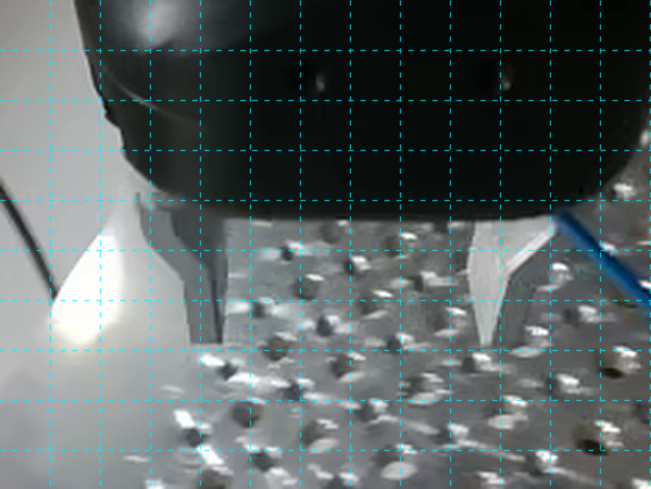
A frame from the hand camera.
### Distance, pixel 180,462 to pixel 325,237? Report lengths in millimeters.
75mm

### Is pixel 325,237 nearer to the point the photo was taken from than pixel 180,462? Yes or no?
no

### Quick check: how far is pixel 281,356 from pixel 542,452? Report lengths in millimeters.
69mm

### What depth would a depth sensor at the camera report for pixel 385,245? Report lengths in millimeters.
232mm

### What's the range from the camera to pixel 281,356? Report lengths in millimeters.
218mm

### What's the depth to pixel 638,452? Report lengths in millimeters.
185mm

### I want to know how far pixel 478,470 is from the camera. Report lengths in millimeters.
189mm

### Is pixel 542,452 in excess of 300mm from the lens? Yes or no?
no

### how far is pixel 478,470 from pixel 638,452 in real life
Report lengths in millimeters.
35mm

